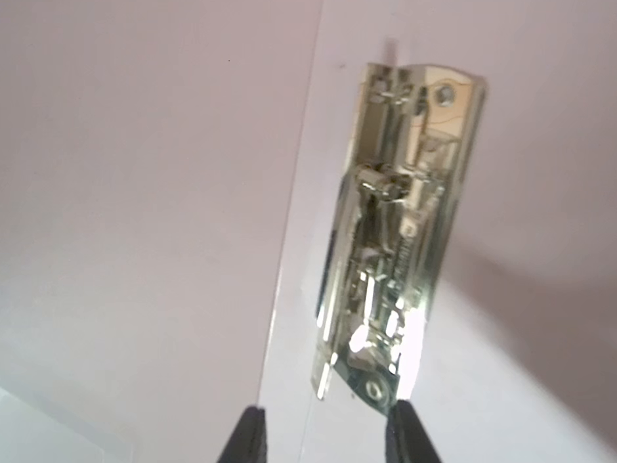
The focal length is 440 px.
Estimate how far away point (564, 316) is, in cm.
9.7
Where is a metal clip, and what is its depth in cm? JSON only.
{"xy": [419, 108], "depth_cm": 11.9}
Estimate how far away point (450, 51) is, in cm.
11.2
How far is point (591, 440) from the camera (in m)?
0.094
